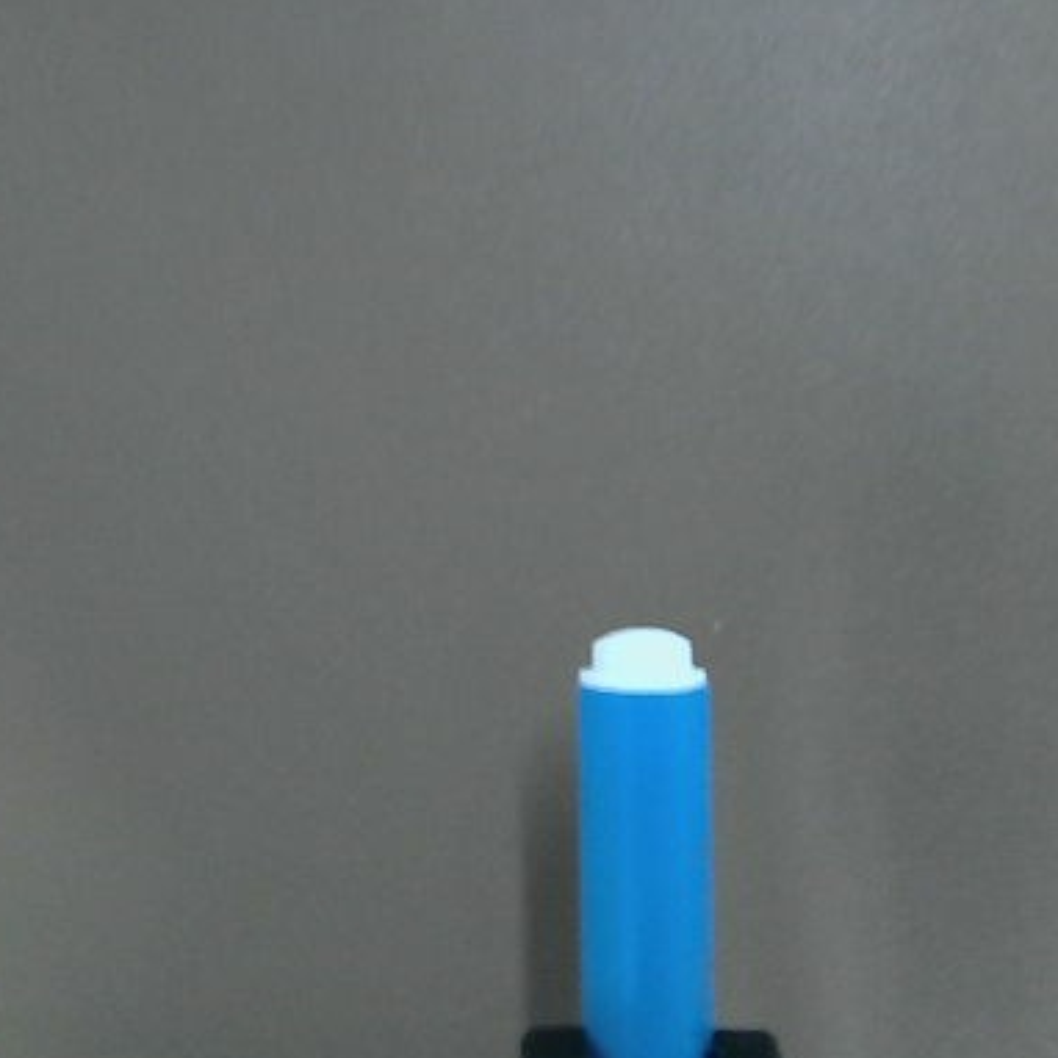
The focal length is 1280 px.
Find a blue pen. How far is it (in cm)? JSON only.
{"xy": [643, 696], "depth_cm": 15.6}
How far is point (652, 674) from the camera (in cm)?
15.9
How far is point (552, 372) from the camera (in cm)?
20.1
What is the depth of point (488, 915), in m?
0.19
